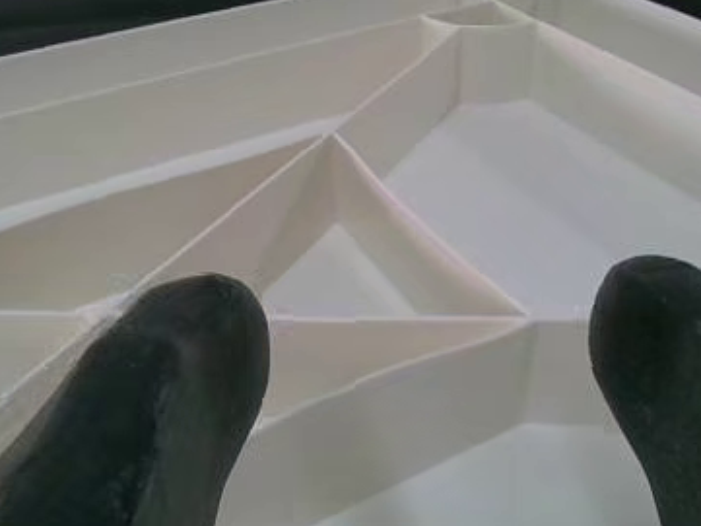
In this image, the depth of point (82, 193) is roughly 281 mm.
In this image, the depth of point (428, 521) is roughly 174 mm.
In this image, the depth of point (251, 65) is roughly 291 mm.
